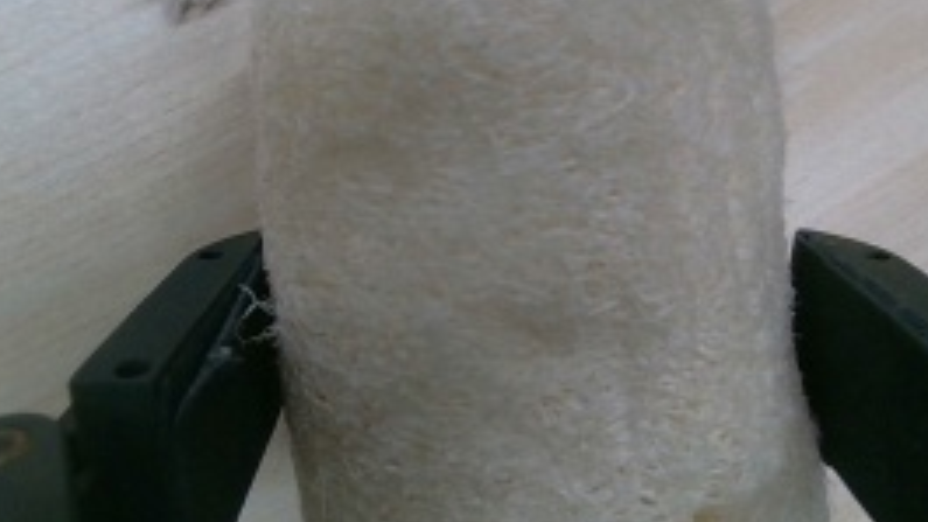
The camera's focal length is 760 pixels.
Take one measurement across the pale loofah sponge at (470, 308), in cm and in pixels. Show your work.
Real span ≈ 5.4 cm
Opposite edges: (282, 331), (786, 272)
Span in the image = sqrt((786 - 282)^2 + (331 - 272)^2) = 507 px
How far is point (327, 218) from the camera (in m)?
0.07
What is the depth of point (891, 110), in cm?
14.2
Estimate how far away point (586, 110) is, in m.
0.07
